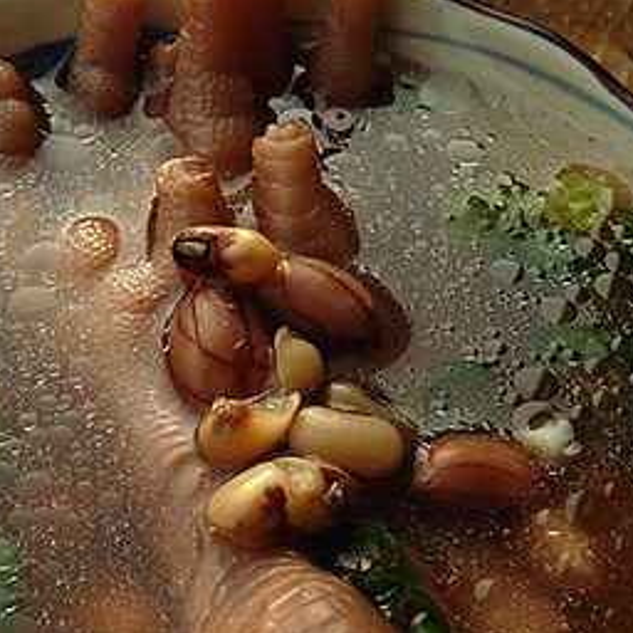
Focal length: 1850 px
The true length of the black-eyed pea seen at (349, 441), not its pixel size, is 13 mm.
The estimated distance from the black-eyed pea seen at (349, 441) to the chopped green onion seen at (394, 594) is 19 mm.
